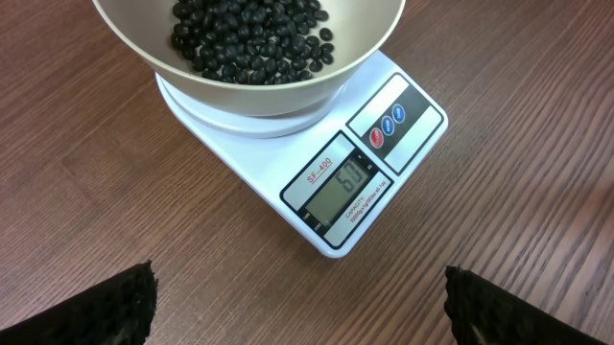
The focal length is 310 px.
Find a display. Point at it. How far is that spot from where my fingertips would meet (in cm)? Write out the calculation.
Where the fingertips would meet: pixel (304, 283), depth ≈ 9.5 cm
Display: pixel (342, 188), depth ≈ 22.1 cm
Ahead = object depth - fingertip depth = 22.1 - 9.5 = 12.6 cm
Right of the fingertips ≈ 2.5 cm
Down from the fingertips ≈ -2.3 cm
Straight-line distance = √(ahead² + right² + down²) = √(12.6² + 2.5² + (-2.3)²) = 13.0 cm
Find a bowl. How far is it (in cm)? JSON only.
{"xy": [363, 19], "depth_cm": 20.9}
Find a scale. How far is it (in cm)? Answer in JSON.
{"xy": [327, 158], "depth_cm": 22.3}
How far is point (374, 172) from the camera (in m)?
0.229
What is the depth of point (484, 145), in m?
0.270
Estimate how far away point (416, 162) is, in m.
0.239
